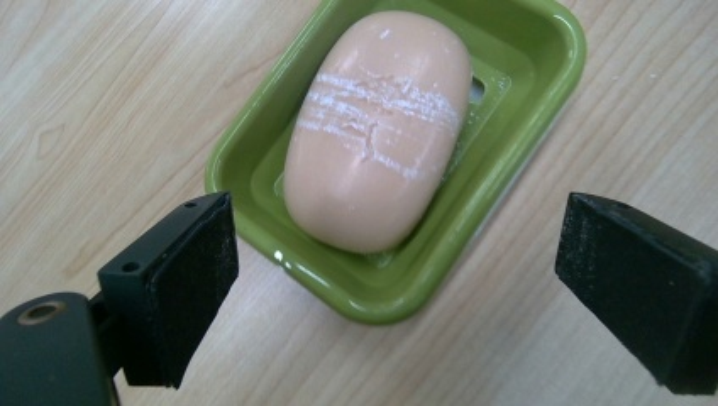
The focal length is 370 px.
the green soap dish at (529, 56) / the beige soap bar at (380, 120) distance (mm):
69
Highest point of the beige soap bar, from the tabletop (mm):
35
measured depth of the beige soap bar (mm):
129
